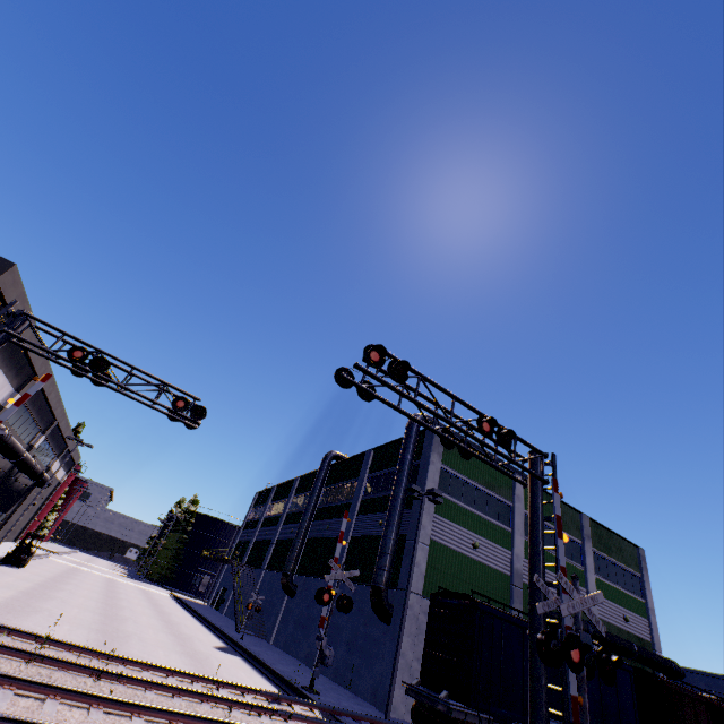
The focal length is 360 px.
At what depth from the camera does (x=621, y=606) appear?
2805 cm

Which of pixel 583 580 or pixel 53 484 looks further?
pixel 53 484

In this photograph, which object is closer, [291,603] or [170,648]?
[170,648]

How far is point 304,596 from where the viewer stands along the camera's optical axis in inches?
1102

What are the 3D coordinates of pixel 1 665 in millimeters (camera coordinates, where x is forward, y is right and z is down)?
(8281, -8242, 6948)

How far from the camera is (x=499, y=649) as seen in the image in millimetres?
14961

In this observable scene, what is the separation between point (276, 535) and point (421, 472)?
23.6 m

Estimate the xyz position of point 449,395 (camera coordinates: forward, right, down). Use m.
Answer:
(11.04, 2.67, 1.02)

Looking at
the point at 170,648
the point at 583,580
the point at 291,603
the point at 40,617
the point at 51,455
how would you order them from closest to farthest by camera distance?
the point at 40,617 → the point at 170,648 → the point at 583,580 → the point at 291,603 → the point at 51,455

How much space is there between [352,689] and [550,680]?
1050 centimetres

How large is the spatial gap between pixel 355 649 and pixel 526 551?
13.0 meters

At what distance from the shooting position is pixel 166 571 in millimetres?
60312

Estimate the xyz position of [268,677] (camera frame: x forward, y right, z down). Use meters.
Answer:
(17.25, -4.45, 15.01)

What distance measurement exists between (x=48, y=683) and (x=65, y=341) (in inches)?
478

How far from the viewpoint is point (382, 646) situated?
18828mm

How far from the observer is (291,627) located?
89.7 ft

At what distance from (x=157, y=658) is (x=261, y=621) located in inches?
840

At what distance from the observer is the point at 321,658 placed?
16.4m

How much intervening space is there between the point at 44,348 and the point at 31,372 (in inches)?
508

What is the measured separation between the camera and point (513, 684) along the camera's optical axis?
14.7m

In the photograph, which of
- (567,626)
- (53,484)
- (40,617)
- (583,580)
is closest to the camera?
(567,626)

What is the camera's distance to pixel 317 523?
32844 millimetres

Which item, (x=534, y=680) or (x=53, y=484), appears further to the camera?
(x=53, y=484)
